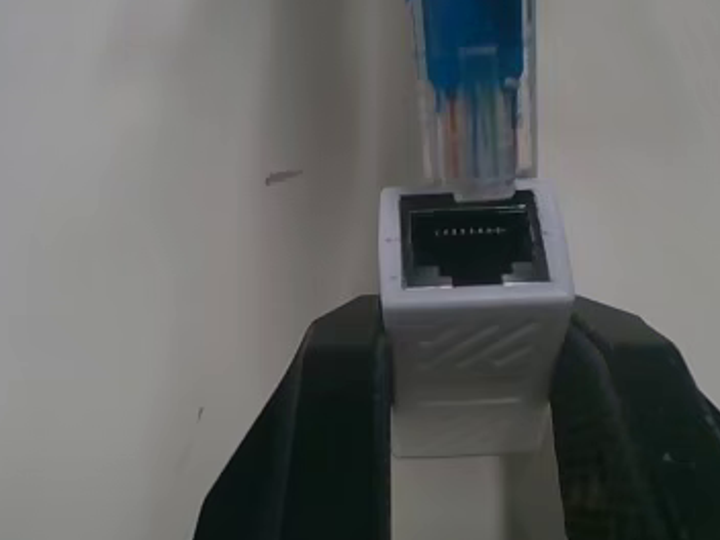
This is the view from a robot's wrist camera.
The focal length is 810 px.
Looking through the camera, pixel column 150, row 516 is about 10.9 cm away.
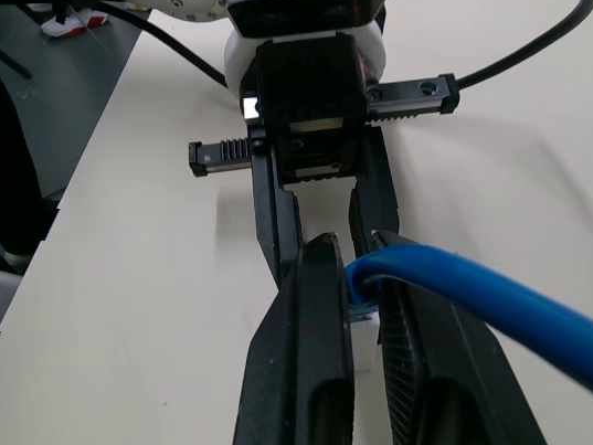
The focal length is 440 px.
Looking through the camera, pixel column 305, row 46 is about 13.8 cm away.
